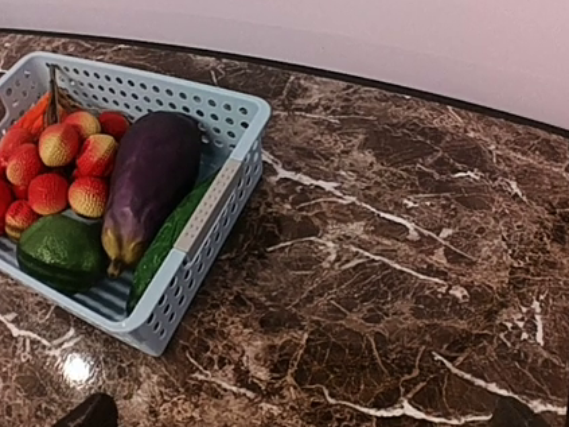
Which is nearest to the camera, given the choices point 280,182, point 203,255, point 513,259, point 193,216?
point 193,216

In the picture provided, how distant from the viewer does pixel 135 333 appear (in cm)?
26.3

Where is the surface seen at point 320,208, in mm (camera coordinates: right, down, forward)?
(31, -5, 398)

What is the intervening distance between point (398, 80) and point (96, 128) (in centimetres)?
33.1

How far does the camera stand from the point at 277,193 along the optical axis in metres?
0.410

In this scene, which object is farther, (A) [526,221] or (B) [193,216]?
(A) [526,221]

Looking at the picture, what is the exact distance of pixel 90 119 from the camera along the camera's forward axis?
0.388 m

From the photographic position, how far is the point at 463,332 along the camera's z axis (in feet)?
1.071

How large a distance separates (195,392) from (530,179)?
0.356 meters

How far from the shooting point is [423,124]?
0.451m

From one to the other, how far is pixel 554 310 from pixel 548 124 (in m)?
0.241

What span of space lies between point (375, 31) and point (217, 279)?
308 mm

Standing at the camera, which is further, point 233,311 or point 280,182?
point 280,182

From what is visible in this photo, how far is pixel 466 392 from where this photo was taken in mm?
299

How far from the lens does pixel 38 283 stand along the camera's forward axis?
0.292 m

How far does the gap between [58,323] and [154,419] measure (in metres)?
0.117

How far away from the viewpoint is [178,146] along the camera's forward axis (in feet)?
1.193

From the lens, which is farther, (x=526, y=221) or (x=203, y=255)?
(x=526, y=221)

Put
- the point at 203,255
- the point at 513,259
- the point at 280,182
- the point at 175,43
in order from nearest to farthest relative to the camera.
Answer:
the point at 203,255, the point at 513,259, the point at 280,182, the point at 175,43

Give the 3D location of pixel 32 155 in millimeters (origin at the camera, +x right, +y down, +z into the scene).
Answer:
(-218, -48, 356)

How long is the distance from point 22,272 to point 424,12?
1.422 feet

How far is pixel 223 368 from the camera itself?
322 mm

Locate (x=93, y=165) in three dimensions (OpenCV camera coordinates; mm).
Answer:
(-160, -39, 361)
